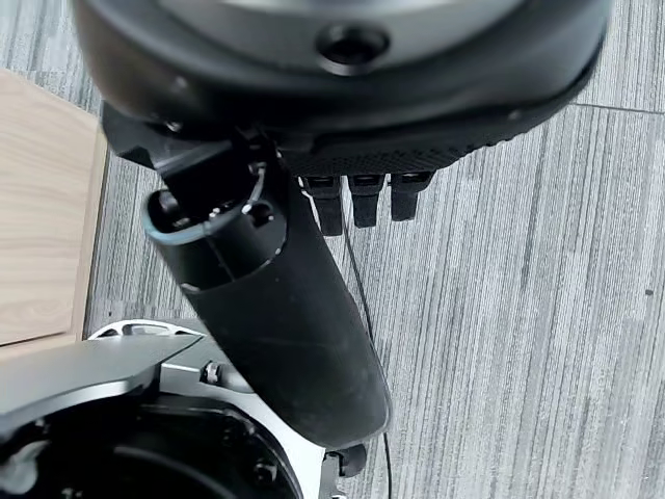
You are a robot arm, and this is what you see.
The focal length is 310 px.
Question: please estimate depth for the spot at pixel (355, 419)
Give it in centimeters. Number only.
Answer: 10.0

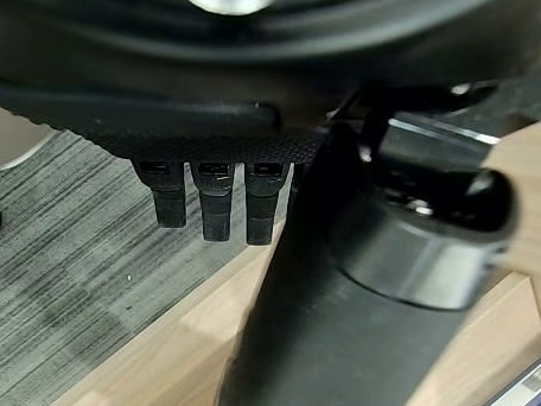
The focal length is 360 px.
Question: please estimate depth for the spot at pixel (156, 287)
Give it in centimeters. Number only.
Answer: 65.2

